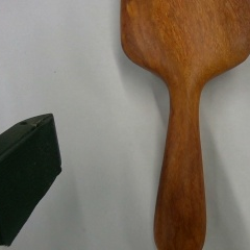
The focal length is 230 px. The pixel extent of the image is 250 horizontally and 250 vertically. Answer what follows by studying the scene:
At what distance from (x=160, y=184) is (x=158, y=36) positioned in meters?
0.088

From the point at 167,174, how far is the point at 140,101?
0.187ft

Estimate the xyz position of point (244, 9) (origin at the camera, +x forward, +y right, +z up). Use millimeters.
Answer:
(128, 72, 70)

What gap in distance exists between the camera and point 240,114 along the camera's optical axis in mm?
148

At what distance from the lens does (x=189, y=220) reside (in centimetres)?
12.2

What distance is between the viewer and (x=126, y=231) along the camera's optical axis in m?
0.143

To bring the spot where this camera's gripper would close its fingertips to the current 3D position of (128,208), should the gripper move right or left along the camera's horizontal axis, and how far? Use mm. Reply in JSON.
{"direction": "left", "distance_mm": 21}

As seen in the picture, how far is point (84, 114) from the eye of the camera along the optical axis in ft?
0.541

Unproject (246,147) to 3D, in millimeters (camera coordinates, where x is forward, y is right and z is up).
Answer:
(143, 82, -15)

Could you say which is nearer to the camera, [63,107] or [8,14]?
[63,107]

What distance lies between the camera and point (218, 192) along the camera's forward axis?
139 mm

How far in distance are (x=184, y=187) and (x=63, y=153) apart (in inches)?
3.34

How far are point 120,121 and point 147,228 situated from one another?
73mm

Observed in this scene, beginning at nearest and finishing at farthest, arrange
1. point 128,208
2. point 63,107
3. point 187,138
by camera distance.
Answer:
1. point 187,138
2. point 128,208
3. point 63,107

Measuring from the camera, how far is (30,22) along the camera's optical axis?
18.9 cm

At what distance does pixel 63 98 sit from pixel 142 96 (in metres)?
0.057

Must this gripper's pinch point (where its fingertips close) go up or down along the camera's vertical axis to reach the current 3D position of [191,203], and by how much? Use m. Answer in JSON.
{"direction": "down", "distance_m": 0.036}

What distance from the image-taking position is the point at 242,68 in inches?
6.11

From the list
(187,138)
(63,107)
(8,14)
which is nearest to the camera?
(187,138)

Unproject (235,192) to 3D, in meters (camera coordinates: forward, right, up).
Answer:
(0.138, 0.071, -0.044)

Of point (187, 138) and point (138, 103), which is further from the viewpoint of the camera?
point (138, 103)

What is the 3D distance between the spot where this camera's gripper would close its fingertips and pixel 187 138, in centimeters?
2.0

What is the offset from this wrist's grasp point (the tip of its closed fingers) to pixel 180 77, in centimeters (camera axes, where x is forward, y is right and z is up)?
(1.8, 0.9, 3.6)

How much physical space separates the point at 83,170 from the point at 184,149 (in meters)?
0.070

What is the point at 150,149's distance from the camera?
152mm

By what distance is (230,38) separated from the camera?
5.00 inches

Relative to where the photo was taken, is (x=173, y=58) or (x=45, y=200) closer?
(x=173, y=58)
